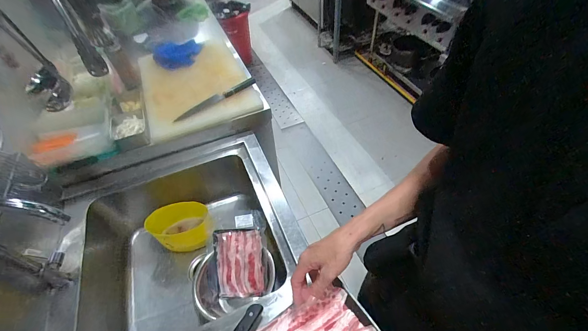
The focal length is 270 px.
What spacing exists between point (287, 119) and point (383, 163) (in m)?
0.81

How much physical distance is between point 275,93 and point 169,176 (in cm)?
155.8

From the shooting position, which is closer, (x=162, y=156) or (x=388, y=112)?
(x=162, y=156)

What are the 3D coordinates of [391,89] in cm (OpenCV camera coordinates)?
(82.8, -65.1, 229.2)

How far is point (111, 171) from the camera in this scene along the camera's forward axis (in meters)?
0.88

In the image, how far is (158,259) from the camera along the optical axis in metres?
0.94

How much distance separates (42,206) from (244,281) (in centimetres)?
56.4

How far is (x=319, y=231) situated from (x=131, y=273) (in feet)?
3.15

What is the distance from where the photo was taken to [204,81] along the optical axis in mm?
1157

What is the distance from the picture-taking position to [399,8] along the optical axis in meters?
1.81

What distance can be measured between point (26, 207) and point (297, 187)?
1.33m

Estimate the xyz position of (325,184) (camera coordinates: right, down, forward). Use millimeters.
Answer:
(203, 119, 1728)

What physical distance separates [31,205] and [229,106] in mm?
618

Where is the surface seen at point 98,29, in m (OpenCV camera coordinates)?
(-0.521, -0.362, 0.717)

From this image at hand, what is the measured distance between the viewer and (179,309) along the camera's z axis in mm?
873

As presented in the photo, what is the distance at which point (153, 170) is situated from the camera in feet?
2.99

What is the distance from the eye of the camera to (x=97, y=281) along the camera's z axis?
2.830ft

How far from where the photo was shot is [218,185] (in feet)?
3.47

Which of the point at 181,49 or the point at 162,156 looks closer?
the point at 162,156

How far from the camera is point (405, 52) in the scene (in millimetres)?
2194

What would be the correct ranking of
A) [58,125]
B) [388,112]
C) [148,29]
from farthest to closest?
[388,112] > [148,29] > [58,125]

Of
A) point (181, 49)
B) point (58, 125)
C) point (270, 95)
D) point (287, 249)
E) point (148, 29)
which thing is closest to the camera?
point (287, 249)

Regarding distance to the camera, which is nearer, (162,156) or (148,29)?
(162,156)
